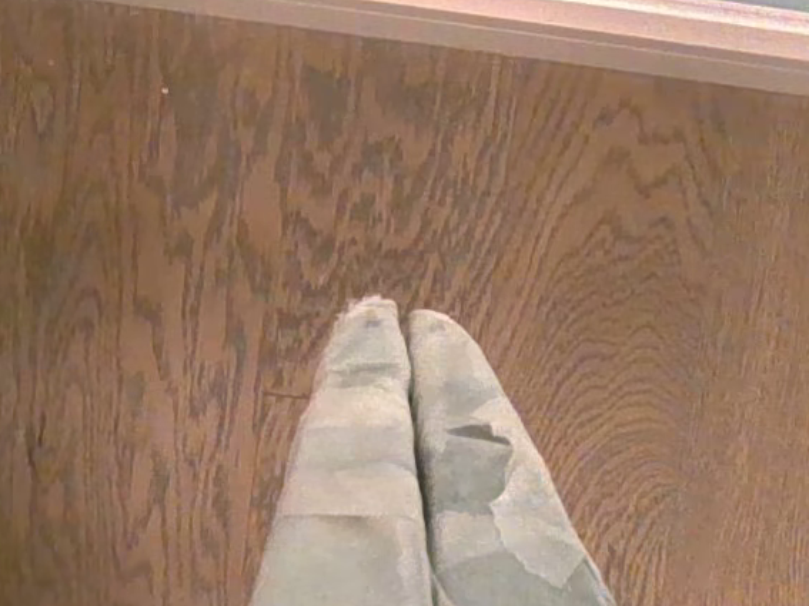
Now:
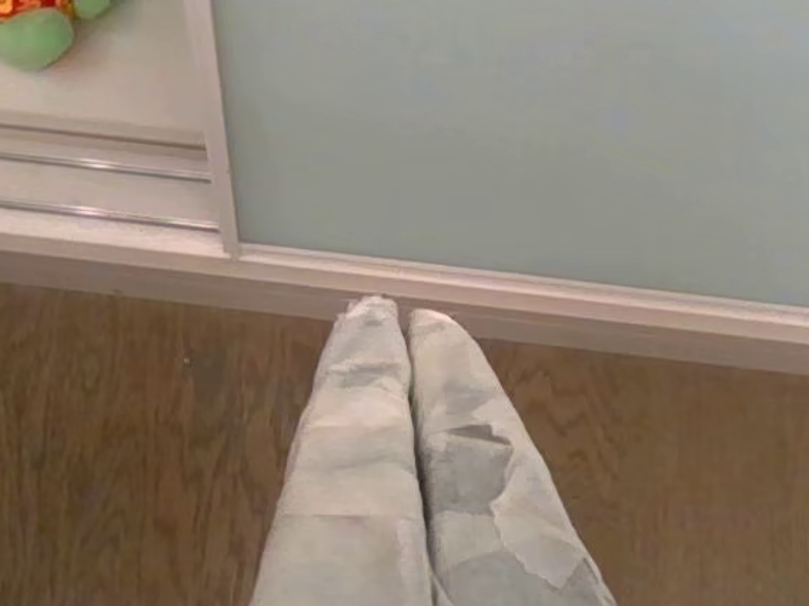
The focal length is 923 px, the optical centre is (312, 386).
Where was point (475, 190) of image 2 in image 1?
out of view
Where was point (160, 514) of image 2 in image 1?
[141, 293]
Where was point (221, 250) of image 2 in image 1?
out of view
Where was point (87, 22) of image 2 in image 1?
out of view
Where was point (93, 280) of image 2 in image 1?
out of view
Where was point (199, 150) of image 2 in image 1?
out of view
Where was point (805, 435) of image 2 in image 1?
out of view
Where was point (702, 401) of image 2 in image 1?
out of view
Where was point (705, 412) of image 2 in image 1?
out of view
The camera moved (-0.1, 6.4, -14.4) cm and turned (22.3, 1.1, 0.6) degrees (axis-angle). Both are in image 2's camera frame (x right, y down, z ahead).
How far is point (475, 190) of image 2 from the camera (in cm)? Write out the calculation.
In image 1: out of view, so can't triangulate
Depth ≈ 54.6 cm
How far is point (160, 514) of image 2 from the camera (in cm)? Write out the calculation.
In image 1: (141, 293)
Lens distortion: small
Without the rotation = (141, 293) rotated by (-22.3, -1.1, -0.6) degrees = (116, 663)
Shift in y = 663 - 514 = 149 px
Pixels from centre = 663 - 386 = 277 px
Depth = (focal length · move down - pixels from centre · move ahead) / shift = (923 · 6.4 - 277 · (-14.4)) / 149 = (5907.2 - (-3988.8)) / 149 = 9896 / 149 = 66.4 cm
